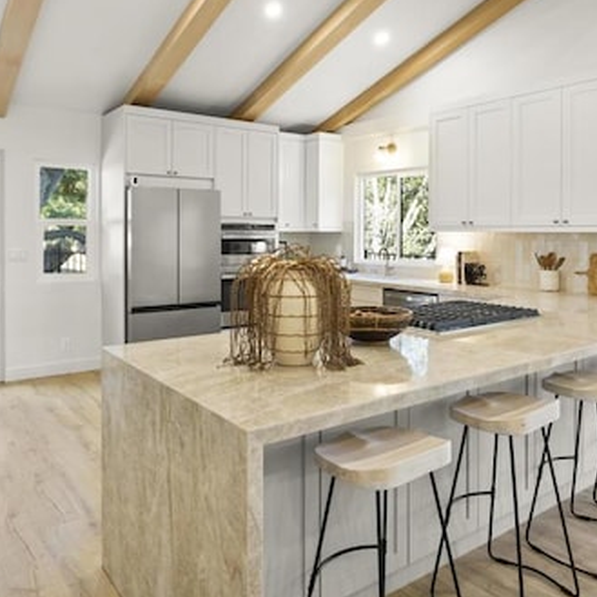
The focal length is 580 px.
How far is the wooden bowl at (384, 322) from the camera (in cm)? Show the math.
Endpoints: (348, 322), (411, 322)
True size ≈ 23.3 cm
Size in pixels = 411 - 348 = 63 px
Depth = focal length · true size / size in pixels = 580 · 23.3 / 63 = 214.5 cm
